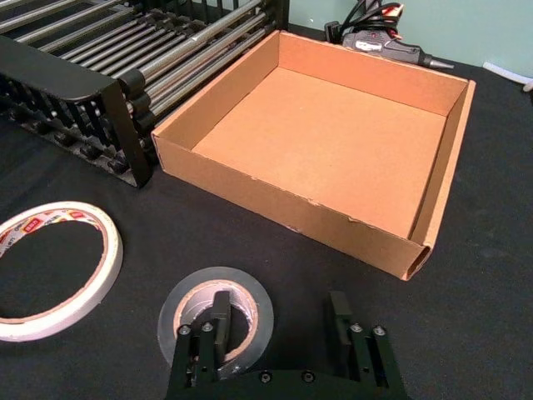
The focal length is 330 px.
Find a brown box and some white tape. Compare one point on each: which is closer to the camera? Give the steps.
Brown box: pixel (334, 141), depth ≈ 29.2 cm
White tape: pixel (42, 325), depth ≈ 17.6 cm
Compare the depths: 17.6 < 29.2
Answer: white tape
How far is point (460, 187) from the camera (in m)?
0.262
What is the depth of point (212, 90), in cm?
27.9
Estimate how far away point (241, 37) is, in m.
0.313
